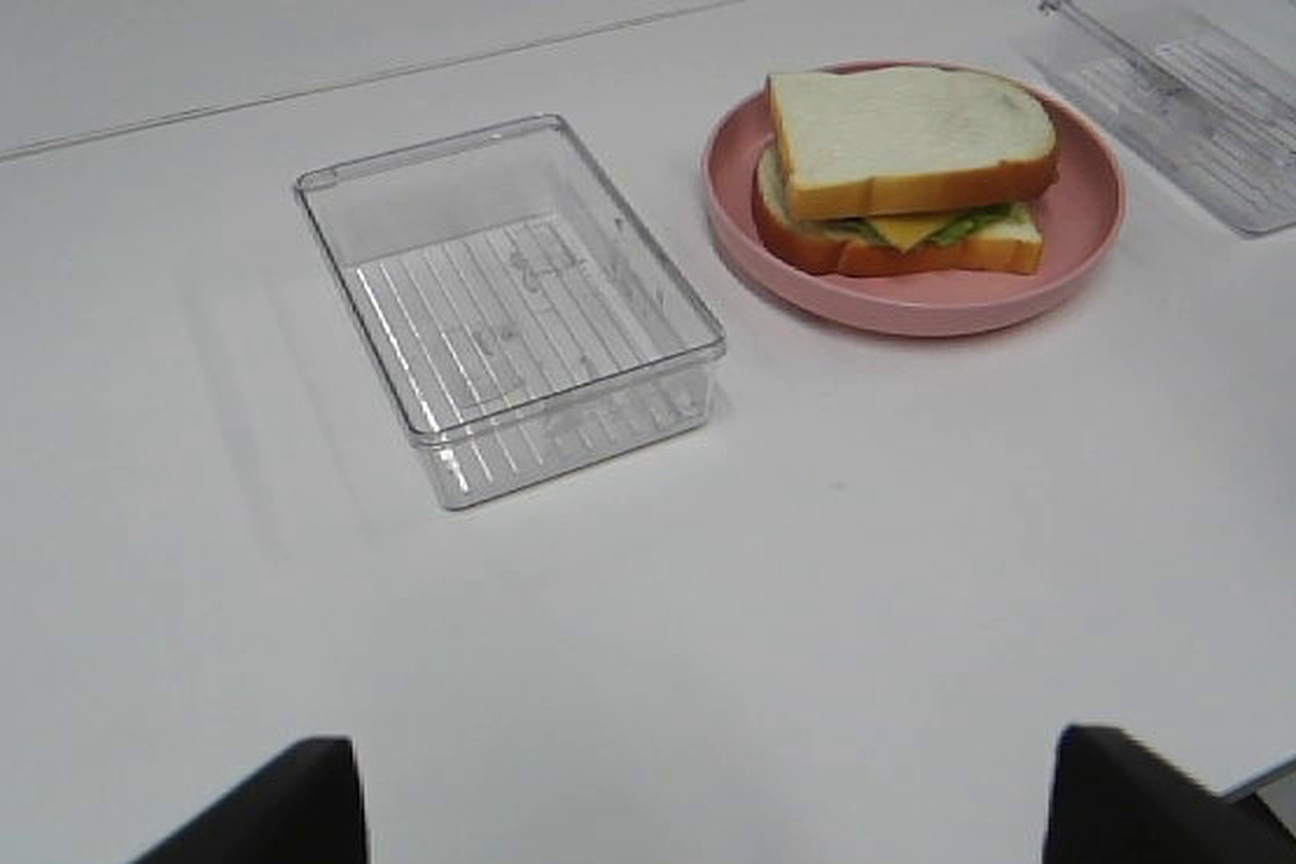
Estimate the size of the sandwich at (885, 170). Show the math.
True size ≈ 14.5 cm
Edges: (757, 170), (1054, 170)
Size in pixels = 1054 - 757 = 297 px
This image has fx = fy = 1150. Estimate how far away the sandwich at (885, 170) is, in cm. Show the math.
Depth = focal length * true size / size in pixels = 1150 * 14.5 / 297 = 56.1 cm
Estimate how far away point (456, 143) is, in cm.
55.4
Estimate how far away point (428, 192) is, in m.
0.565
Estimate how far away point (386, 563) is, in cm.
45.1
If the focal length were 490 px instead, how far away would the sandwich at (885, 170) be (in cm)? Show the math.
Depth = focal length * true size / size in pixels = 490 * 14.5 / 297 = 23.9 cm
